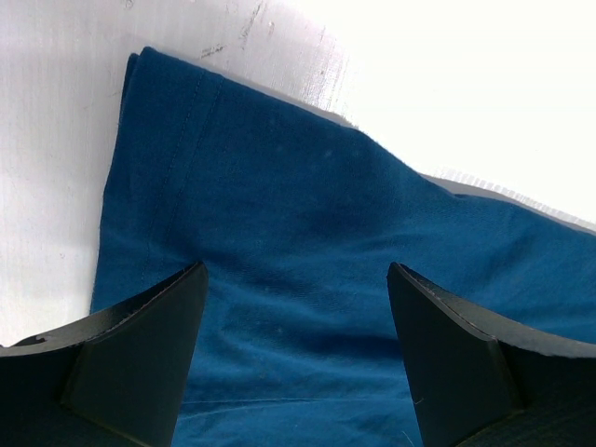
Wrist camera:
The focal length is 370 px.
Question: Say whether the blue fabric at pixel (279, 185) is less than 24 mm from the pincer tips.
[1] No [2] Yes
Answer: [1] No

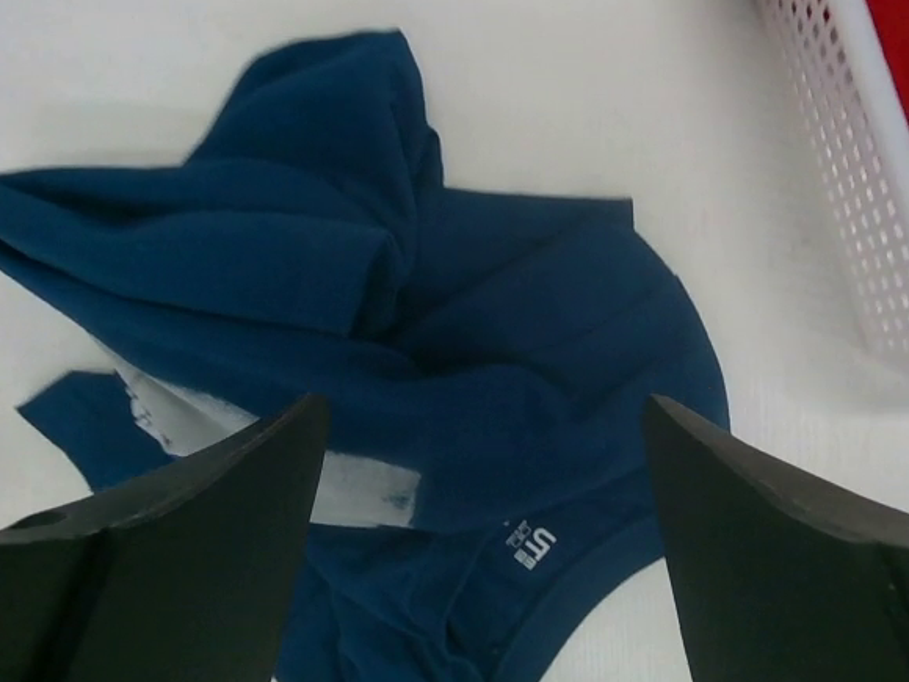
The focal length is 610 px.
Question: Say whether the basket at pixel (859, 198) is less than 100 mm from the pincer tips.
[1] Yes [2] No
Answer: [2] No

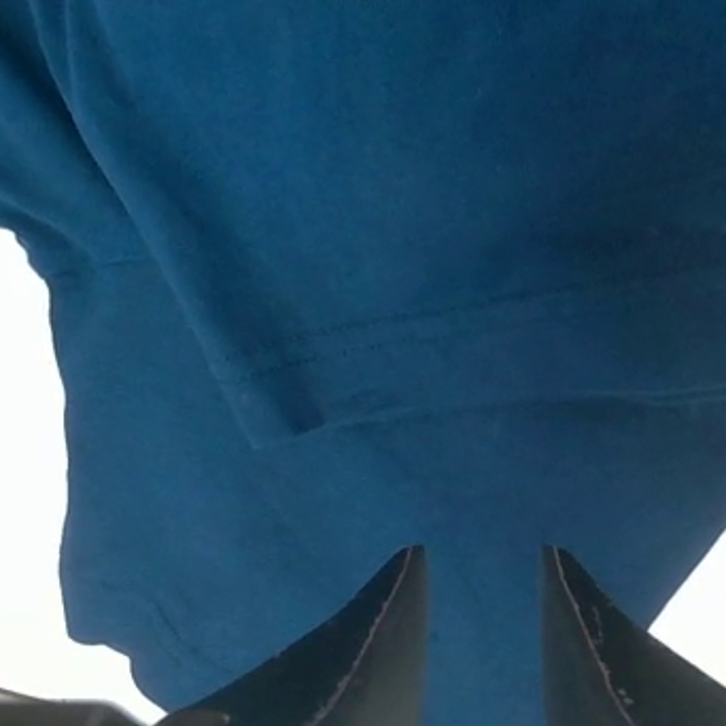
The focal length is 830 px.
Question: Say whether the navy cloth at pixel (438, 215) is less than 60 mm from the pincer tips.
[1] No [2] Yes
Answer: [1] No

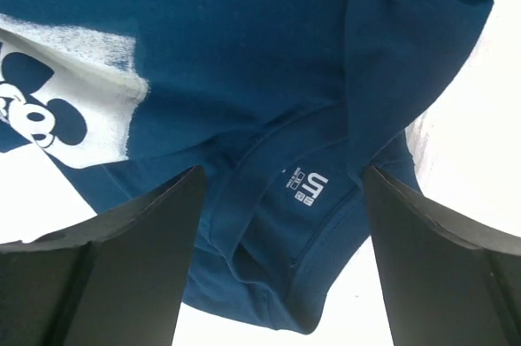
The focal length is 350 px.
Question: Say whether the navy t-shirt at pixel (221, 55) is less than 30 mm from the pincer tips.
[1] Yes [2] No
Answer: [2] No

